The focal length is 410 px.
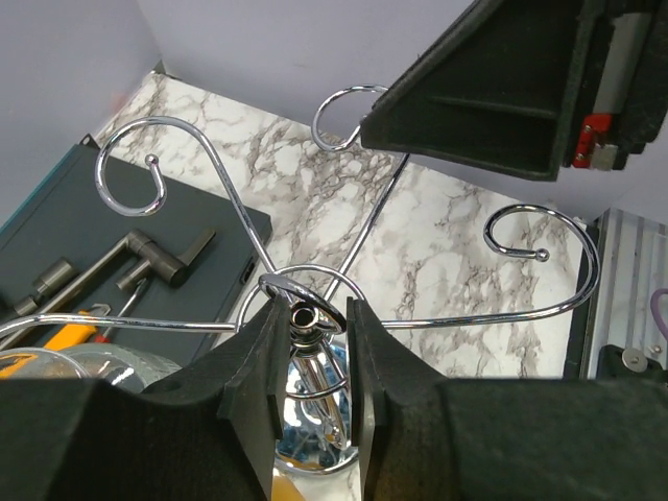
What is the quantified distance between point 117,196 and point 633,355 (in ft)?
2.183

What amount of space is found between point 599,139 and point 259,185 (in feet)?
1.617

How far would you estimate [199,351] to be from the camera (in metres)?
0.441

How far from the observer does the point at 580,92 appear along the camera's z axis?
0.128m

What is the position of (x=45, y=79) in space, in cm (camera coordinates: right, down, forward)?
(-36.3, -21.8, 50.2)

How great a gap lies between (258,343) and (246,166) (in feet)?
1.738

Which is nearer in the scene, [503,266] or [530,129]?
[530,129]

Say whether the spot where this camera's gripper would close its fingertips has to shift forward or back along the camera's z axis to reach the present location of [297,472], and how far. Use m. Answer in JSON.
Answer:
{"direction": "forward", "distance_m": 0.267}

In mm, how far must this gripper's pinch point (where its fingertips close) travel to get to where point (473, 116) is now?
92

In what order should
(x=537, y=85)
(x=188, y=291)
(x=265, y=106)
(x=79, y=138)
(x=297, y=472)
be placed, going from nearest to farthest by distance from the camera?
(x=537, y=85), (x=297, y=472), (x=188, y=291), (x=79, y=138), (x=265, y=106)

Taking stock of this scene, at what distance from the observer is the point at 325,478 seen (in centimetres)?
42.9

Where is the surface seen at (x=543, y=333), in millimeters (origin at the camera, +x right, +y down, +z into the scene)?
(258, 97, 509)

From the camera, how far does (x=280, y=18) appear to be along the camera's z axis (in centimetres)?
52.8

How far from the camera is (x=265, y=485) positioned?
0.299 feet

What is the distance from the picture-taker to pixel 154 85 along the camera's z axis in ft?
2.139

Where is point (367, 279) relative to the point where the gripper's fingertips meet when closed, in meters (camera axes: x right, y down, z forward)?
(0.046, 0.011, 0.378)

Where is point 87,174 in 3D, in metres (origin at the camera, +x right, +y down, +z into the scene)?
(-0.322, -0.104, 0.521)

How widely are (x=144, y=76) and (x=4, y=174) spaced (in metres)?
0.271

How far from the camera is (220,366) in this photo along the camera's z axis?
8.4cm

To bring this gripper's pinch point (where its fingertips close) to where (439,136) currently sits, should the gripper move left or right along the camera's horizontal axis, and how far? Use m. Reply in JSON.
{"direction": "right", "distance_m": 0.048}

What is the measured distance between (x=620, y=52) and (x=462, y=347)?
0.421m

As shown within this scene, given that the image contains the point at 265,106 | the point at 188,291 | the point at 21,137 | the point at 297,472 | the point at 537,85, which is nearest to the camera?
the point at 537,85

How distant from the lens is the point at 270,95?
25.86 inches

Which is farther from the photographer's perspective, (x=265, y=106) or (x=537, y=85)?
(x=265, y=106)

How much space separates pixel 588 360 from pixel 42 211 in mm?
695

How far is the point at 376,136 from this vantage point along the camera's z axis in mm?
174

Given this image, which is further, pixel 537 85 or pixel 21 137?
pixel 21 137
